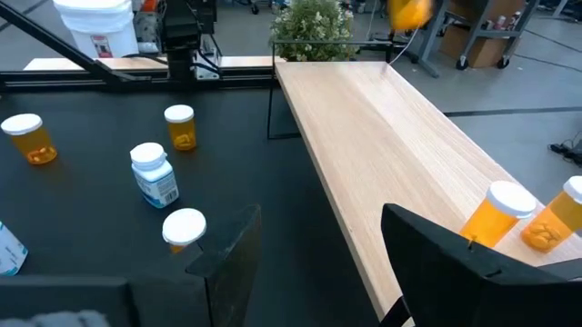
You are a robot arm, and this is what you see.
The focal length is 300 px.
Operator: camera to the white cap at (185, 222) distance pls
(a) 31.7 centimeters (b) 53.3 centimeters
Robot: a
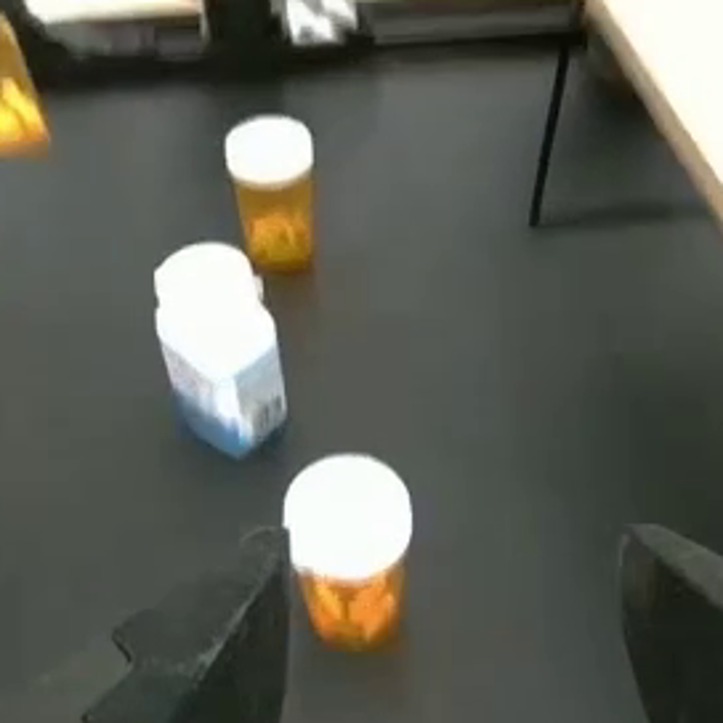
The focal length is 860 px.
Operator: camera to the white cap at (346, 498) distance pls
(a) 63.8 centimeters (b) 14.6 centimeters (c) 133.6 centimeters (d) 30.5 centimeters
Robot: d
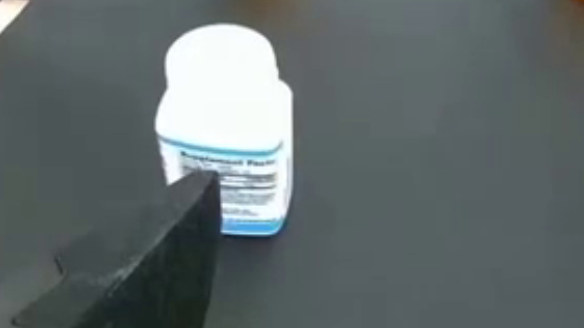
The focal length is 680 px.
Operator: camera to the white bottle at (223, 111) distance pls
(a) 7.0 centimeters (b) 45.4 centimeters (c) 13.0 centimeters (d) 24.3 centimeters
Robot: d
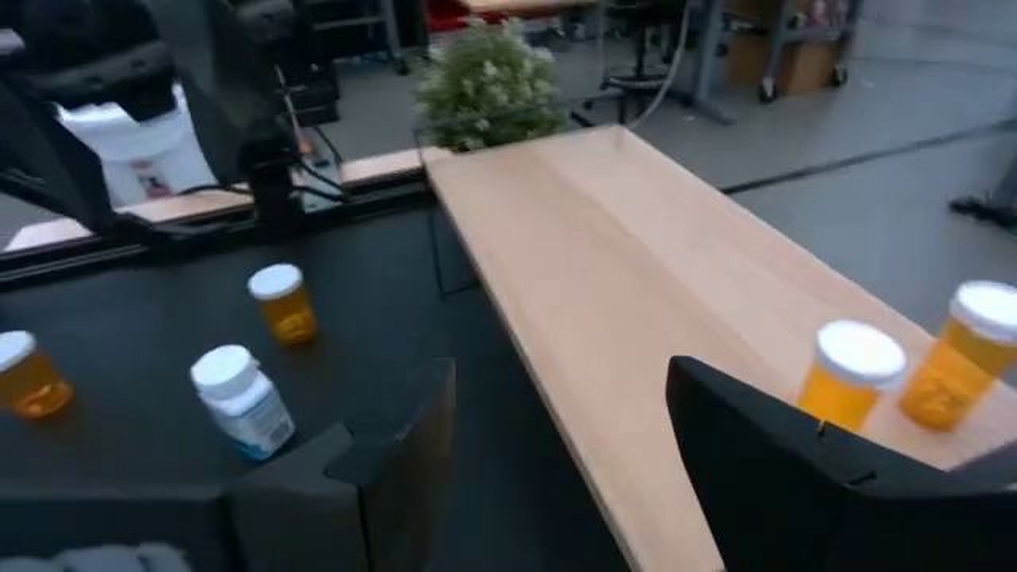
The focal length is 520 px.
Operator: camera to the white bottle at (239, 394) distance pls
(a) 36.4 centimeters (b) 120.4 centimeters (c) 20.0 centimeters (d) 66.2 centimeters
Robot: a
